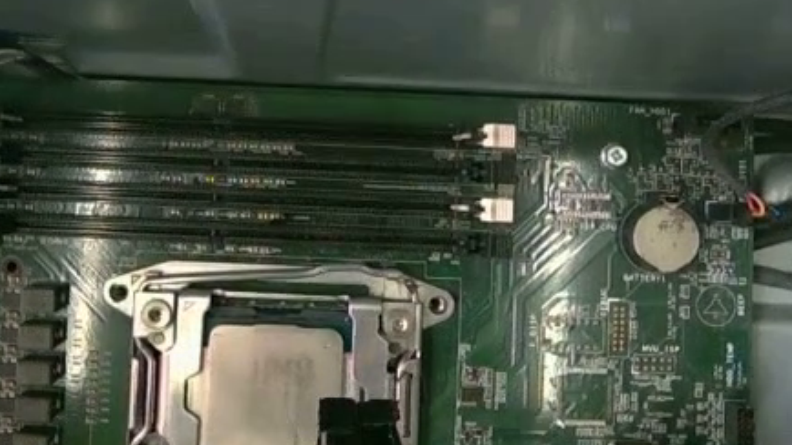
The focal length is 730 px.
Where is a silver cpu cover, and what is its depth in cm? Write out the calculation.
Position in the image: (239, 345)
Edges: (132, 382), (418, 382)
Size in the image = 418 - 132 = 286 px
Real size ≈ 8.2 cm
Distance from the camera = focal length * real size / size in the image = 730 * 8.2 / 286 = 20.9 cm
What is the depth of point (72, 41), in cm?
18.4
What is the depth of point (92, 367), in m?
0.211
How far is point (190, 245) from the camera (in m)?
0.213
